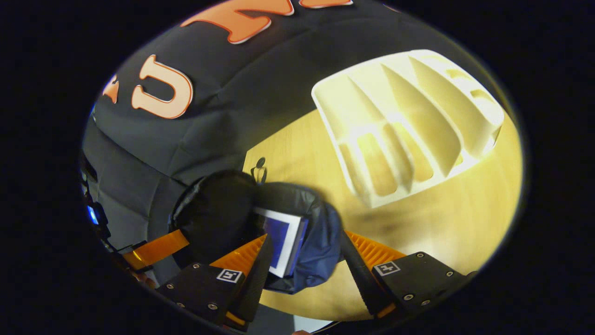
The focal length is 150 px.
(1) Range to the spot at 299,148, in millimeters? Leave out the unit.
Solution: 482
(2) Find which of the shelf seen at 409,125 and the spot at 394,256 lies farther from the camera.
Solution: shelf seen at 409,125
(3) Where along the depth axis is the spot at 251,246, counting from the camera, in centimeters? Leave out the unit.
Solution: 11
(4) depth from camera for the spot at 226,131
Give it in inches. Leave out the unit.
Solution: 20
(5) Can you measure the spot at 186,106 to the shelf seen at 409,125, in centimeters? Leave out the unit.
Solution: 67
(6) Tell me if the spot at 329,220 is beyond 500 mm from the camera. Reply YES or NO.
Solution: NO.
